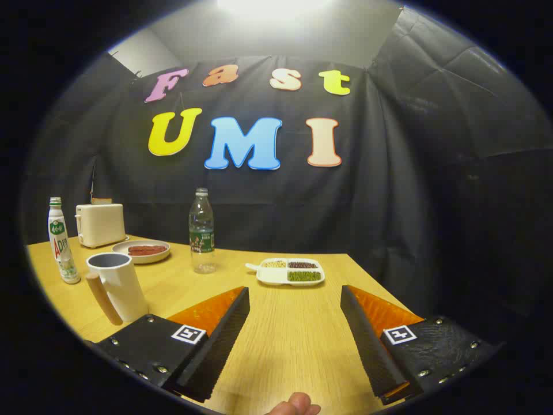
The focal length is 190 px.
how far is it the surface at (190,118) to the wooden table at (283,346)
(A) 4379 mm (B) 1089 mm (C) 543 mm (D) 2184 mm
(B)

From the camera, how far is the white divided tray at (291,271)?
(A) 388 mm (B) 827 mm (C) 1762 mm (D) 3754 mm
(A)

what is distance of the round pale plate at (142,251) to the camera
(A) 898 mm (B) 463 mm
(B)

